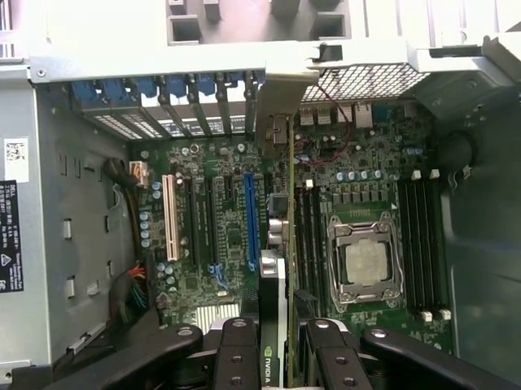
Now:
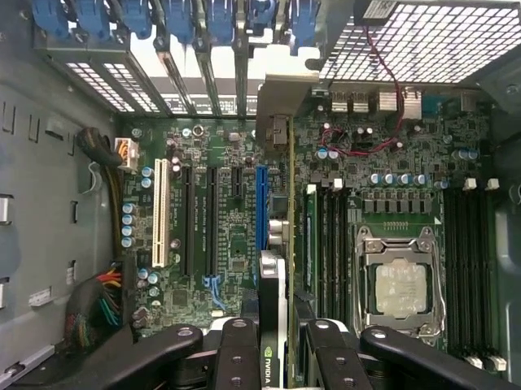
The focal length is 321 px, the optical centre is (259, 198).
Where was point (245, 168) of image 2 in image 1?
[235, 176]
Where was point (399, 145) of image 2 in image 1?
[357, 147]
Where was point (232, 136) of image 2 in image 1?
[222, 150]
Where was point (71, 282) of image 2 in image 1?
[109, 277]
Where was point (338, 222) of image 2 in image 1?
[313, 213]
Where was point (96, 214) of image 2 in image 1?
[120, 223]
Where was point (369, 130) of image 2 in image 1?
[333, 137]
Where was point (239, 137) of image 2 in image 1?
[228, 151]
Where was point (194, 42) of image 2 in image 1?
[187, 97]
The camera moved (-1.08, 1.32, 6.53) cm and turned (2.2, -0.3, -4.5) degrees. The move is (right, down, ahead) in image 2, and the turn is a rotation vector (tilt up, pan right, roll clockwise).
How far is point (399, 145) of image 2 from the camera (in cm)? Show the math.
Match in image 1: (357, 147)
Lens distortion: small
With the camera's turn undone = (357, 147) rotated by (-2.2, 0.3, 4.5) degrees = (362, 167)
Disparity in x = 362 - 399 = -37 px
Pixels from centre = 362 - 259 = 103 px
Depth = (focal length × move right - pixels from centre × move ahead) / disparity = (321 × (-1.08) - 103 × 6.53) / (-37) = (-346.68 - 672.59) / (-37) = -1019.27 / (-37) = 27.5 cm
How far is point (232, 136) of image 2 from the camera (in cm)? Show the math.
Match in image 1: (222, 150)
Lens distortion: small
With the camera's turn undone = (222, 150) rotated by (-2.2, 0.3, 4.5) degrees = (227, 160)
Disparity in y = 160 - 136 = 24 px
Pixels from centre = 160 - 198 = -38 px
Depth = (focal length × move down - pixels from centre × move ahead) / disparity = (321 × 1.32 - (-38) × 6.53) / 24 = (423.72 - (-248.14)) / 24 = 671.86 / 24 = 28.0 cm
